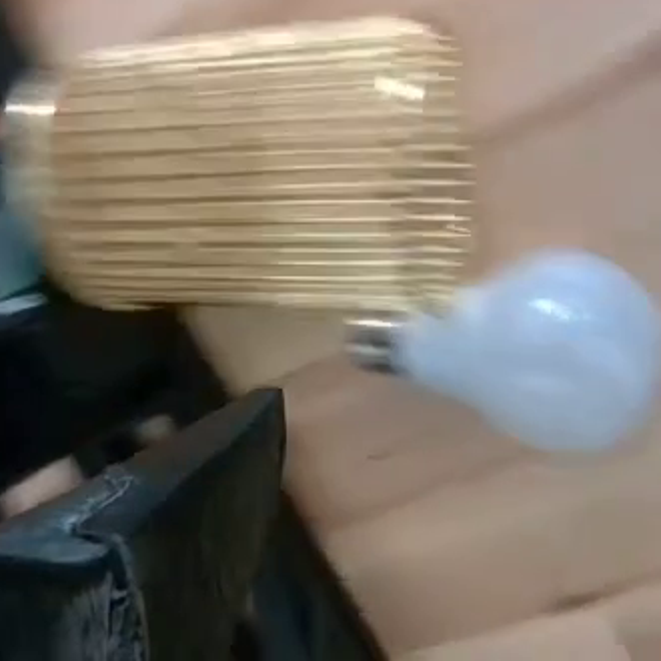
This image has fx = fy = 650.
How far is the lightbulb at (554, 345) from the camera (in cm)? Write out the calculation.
Real span ≈ 7.2 cm
Edges: (459, 292), (651, 399)
Span in pixels = √((651 − 459)² + (399 − 292)²) = 220 px
Distance from the camera = focal length × real span ÷ span in pixels = 650 × 7.2 ÷ 220 = 21.3 cm
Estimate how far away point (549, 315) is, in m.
0.205
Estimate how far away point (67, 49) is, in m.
0.240
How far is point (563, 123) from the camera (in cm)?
20.4
